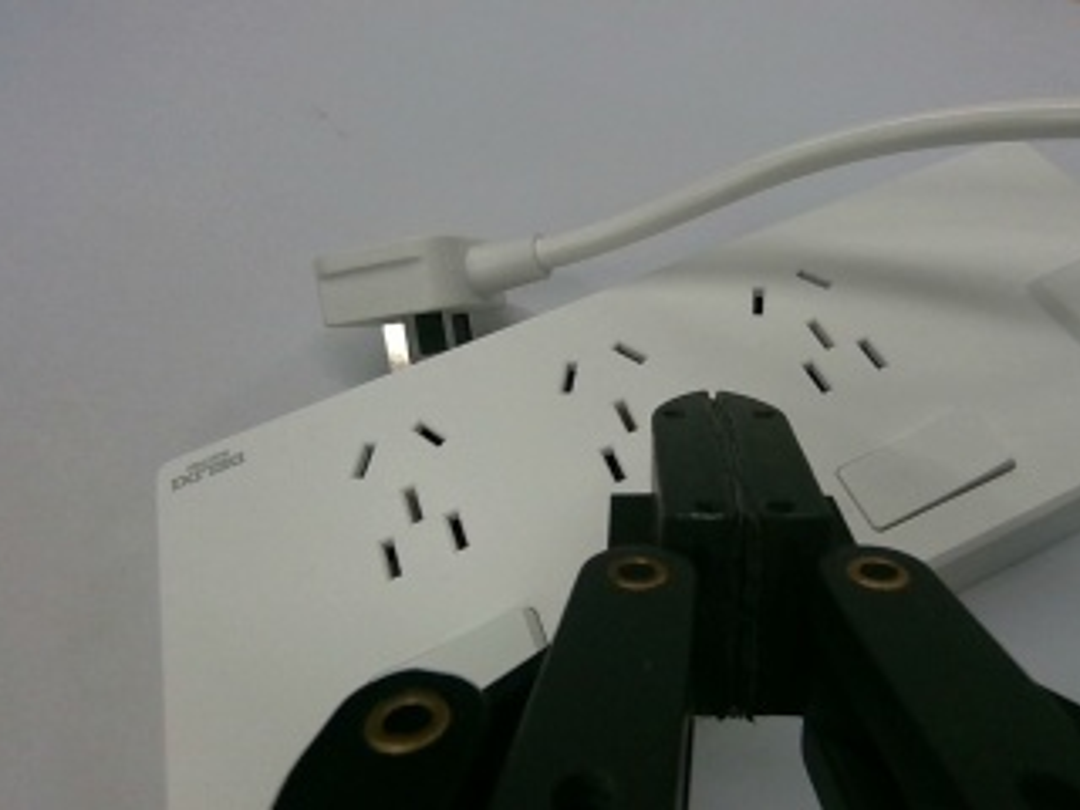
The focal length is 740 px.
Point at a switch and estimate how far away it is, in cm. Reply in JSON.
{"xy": [950, 457], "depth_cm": 13.1}
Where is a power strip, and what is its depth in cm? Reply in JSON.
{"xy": [1007, 372], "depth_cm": 14.1}
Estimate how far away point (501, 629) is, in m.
0.120
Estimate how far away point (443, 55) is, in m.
0.274
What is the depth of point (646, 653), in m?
0.061
